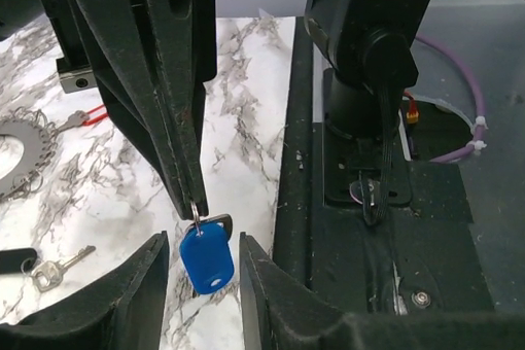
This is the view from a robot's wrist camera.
<question>How far in front of the end effector tip, along its axis, is the blue key?</question>
<answer>About 1 cm</answer>
<question>Gripper aimed at the blue key, within 1 cm?</question>
<answer>No</answer>
